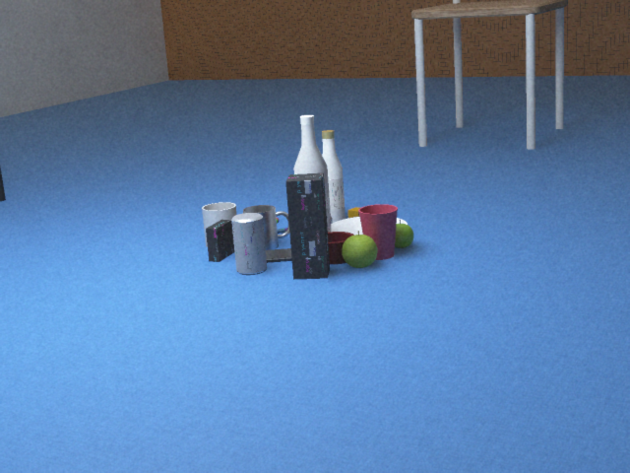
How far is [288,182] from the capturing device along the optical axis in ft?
6.33

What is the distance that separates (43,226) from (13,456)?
1346 mm

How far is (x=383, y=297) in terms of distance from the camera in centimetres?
184.5

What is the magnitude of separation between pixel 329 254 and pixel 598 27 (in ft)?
10.66

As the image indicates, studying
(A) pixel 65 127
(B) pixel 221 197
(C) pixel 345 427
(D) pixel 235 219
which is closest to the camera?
(C) pixel 345 427

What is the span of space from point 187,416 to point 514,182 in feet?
5.09

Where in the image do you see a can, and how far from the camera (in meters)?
(249, 243), 2.014 meters

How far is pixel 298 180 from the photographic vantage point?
1.93m

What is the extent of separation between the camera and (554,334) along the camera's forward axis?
63.21 inches

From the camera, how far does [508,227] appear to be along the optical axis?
226.0cm

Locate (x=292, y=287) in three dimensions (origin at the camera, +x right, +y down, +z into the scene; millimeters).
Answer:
(-45, 103, 1940)

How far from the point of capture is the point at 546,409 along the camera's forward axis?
1.34 meters

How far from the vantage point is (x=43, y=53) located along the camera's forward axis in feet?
16.79

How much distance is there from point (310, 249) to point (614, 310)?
61.3cm

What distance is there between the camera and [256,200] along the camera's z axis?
2703 millimetres

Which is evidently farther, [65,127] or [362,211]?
[65,127]

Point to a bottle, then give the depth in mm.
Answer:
(334, 176), 2354 mm

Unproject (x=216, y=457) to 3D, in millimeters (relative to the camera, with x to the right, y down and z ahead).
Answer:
(-132, 294, 1275)

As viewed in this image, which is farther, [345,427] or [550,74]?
[550,74]
